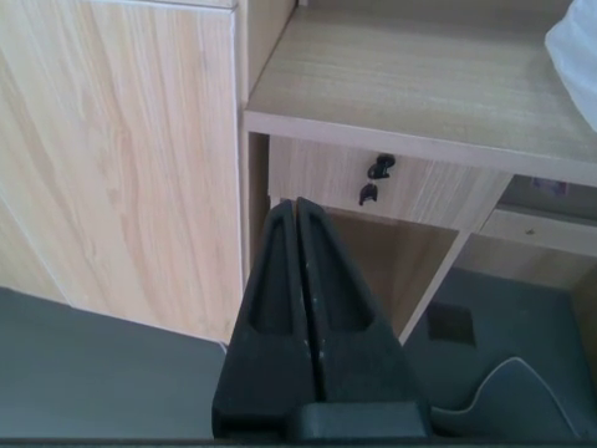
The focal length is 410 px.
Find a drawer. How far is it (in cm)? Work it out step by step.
Position in the image: (437, 193)
Opposite edges: (270, 167), (495, 203)
Apparent span = sqrt((495 - 270)**2 + (203 - 167)**2) = 228 px
Actual span ~ 29.8 cm
Depth = focal length * actual span / apparent span = 410 * 29.8 / 228 = 53.6 cm
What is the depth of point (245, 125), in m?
0.505
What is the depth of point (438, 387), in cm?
102.6
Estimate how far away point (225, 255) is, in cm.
71.6
